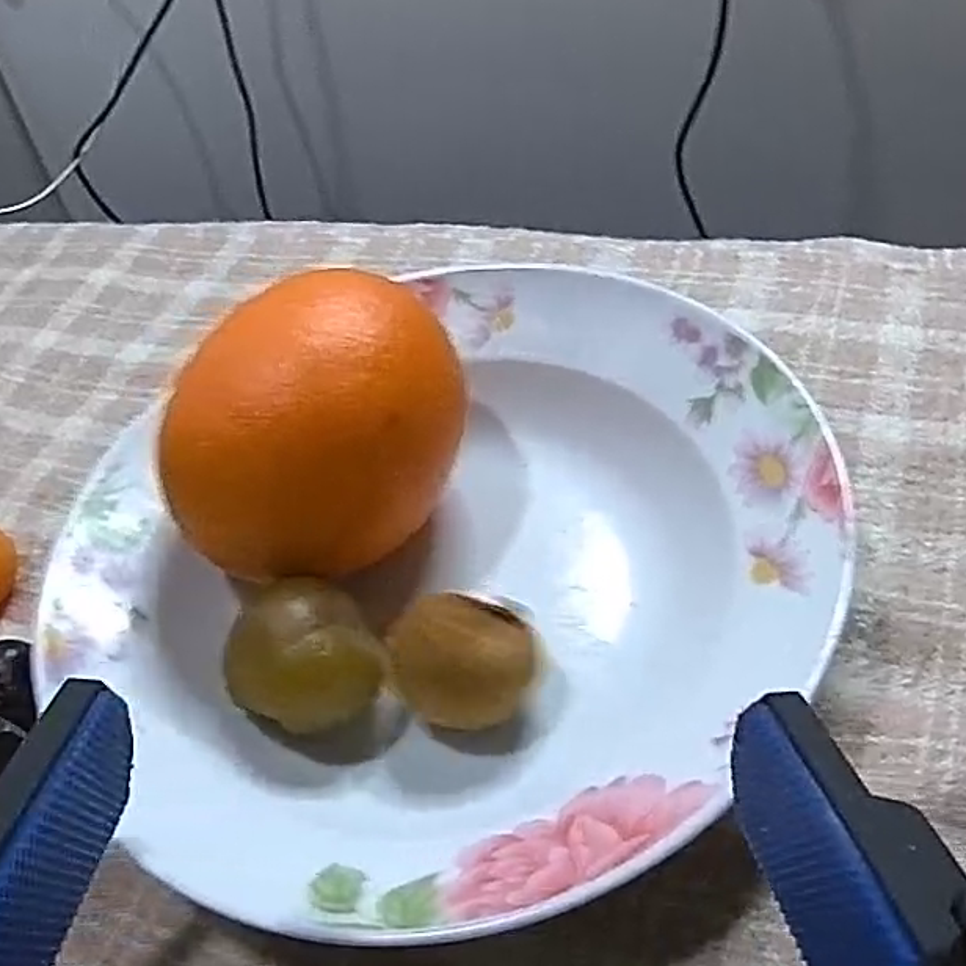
Prompt: how far between the greenish-brown round fruit near 306,664 and the flowered white plate near 646,486
No need to be exact.
Response: 9 cm.

Prompt: how far between the smaller tan round fruit near 463,657 and the large orange near 315,416
No need to be exact.
Response: 6 cm.

Prompt: How wide do my fingers need to spread to hold the smaller tan round fruit near 463,657? No need to be exact.
Response: 3 cm.

